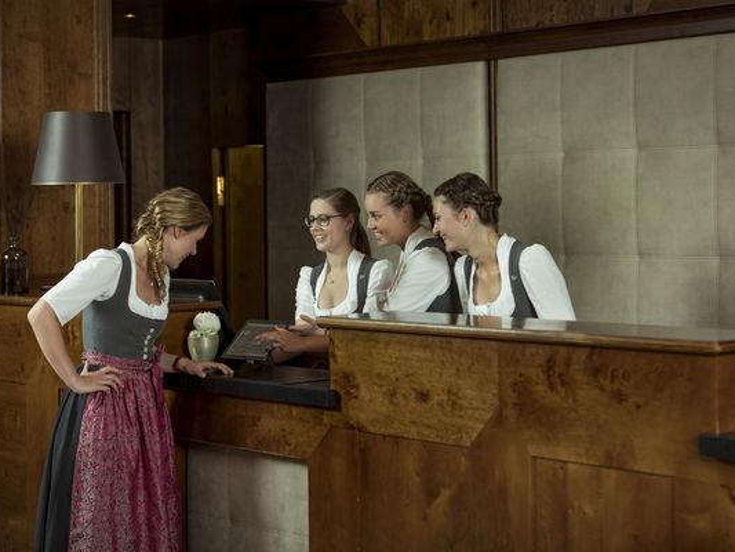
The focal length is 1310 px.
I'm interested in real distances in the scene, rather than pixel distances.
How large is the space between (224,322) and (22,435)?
90 cm

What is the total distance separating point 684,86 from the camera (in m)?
5.50

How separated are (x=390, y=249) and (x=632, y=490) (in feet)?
12.9

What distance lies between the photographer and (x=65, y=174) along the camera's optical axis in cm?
553

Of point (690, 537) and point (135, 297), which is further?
point (135, 297)

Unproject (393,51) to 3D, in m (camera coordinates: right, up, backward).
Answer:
(0.13, 1.15, -6.76)

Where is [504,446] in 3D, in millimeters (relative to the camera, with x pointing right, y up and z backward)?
(342, -427, -3294)

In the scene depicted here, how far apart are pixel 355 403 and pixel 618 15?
2715mm

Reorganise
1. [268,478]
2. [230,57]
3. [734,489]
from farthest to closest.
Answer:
1. [230,57]
2. [268,478]
3. [734,489]

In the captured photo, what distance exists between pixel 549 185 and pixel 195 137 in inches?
136

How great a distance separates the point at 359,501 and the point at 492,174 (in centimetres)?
292

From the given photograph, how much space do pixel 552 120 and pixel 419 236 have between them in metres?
1.56

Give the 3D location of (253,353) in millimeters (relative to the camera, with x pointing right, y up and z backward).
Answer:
(-380, -259, -4361)

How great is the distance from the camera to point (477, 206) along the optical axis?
4436 millimetres

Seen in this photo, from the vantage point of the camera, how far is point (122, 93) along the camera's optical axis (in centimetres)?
887

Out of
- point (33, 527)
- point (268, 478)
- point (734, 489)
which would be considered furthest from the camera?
point (33, 527)

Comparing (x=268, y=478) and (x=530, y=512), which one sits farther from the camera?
(x=268, y=478)

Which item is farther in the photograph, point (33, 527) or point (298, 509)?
point (33, 527)

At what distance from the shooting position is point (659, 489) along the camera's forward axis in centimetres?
296

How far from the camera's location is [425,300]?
4.54 metres

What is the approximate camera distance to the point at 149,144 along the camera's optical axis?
9.03 meters

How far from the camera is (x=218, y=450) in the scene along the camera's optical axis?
4295mm

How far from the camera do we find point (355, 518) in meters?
3.72
